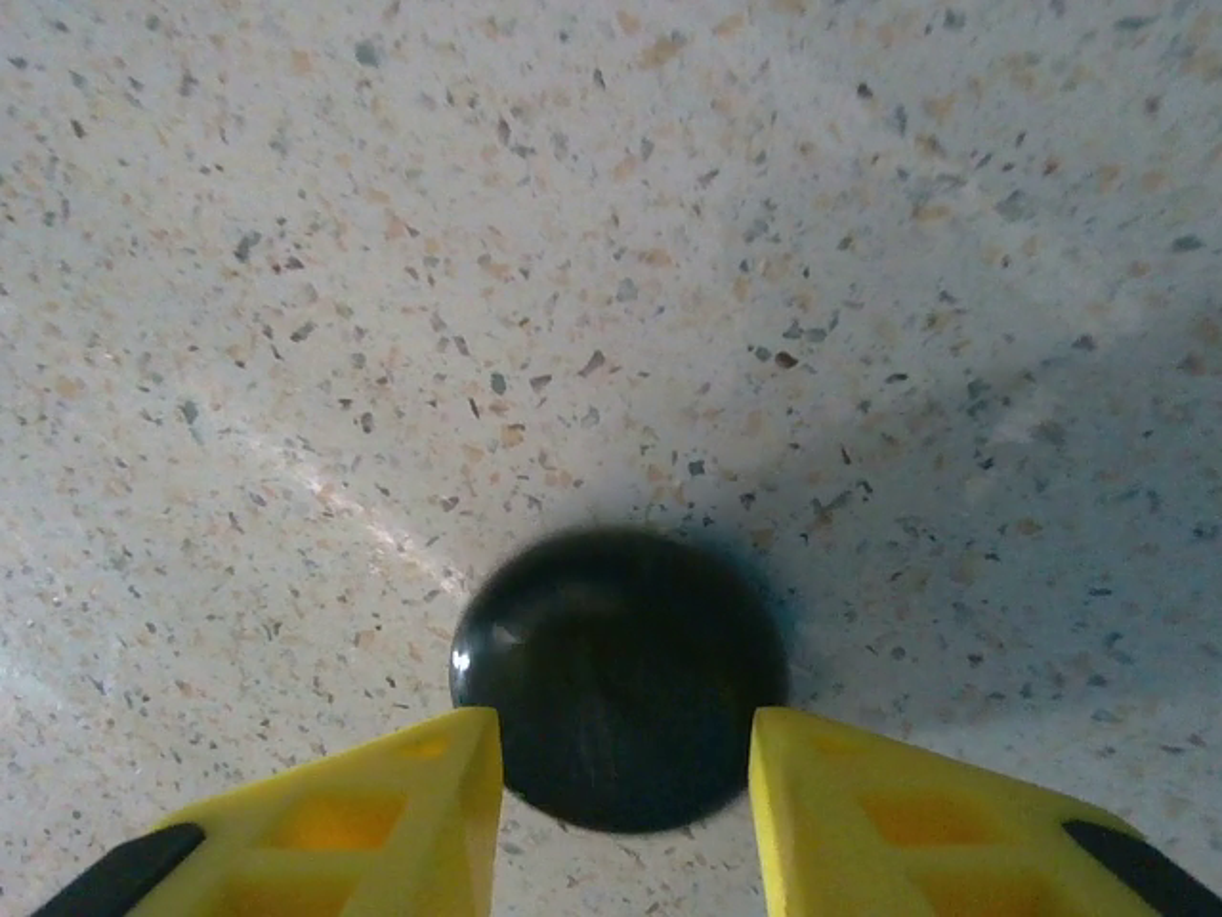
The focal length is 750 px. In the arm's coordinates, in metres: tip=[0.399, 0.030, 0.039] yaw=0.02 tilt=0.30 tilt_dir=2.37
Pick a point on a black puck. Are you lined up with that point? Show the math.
Black puck: pixel (625, 654)
Going straight down, the gripper lands at: (636, 710)
Error right in the image ≈ -0.001 m
Error up in the image ≈ 0.009 m
Image right, in the arm's axes = (cos(yaw), sin(yaw)) = (cos(0.02), sin(0.02)) = (1.000, 0.020)
Image up, in the arm's axes = (-sin(yaw), cos(yaw)) = (-0.020, 1.000)
Move = error right * image right + error up * image up = -0.001 * (1.000, 0.020) + 0.009 * (-0.020, 1.000) = (-0.001, 0.009) m
New position = tip + move = (0.399, 0.030) + (-0.001, 0.009) = (0.398, 0.039) m
Length of the move = sqrt((-0.001)^2 + 0.009^2) = 0.009 m
Lined up (within 0.02 m)? 0.009 < 0.02, so yes
